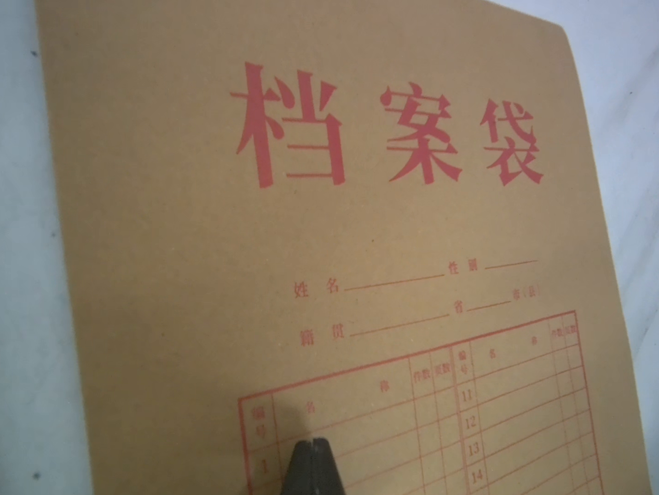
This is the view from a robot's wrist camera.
The side-to-side move that centers the gripper on the printed grid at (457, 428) is 60 millimetres to the right.
The along-axis distance from the fingertips to the printed grid works out to 19 millimetres.
